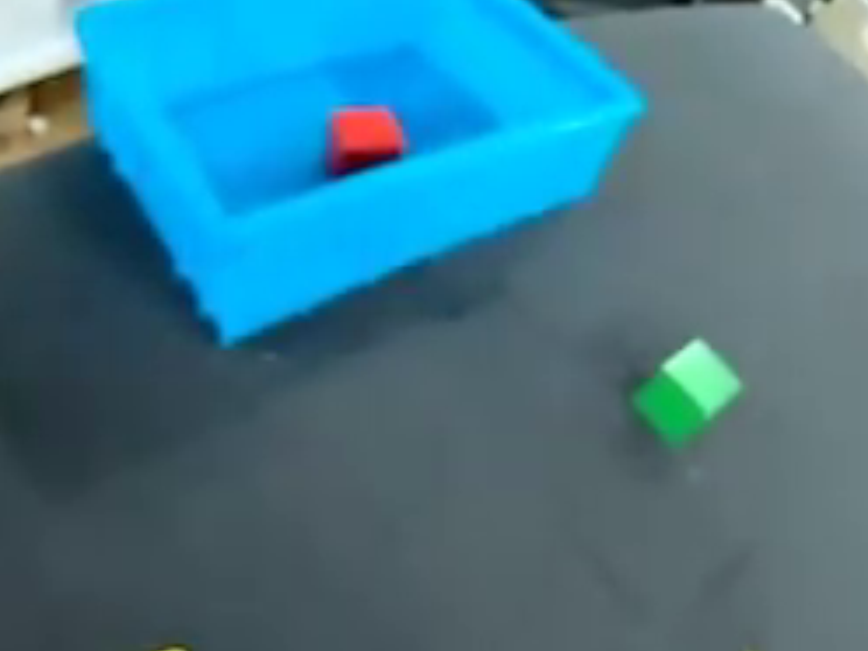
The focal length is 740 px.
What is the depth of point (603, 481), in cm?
29.9
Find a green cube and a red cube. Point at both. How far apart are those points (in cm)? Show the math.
Green cube: at (691, 386), depth: about 30.2 cm
Red cube: at (365, 134), depth: about 32.5 cm
Offset in the image plane: about 18.3 cm
Depth offset = 32.5 - 30.2 = 2.3 cm
Straight-line distance = sqrt(offset in the image plane^2 + depth offset^2) = sqrt(18.3^2 + 2.3^2) = 18.4 cm
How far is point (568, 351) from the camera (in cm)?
33.2
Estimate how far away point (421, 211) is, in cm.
29.7
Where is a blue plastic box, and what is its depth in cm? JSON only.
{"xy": [215, 78], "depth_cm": 35.0}
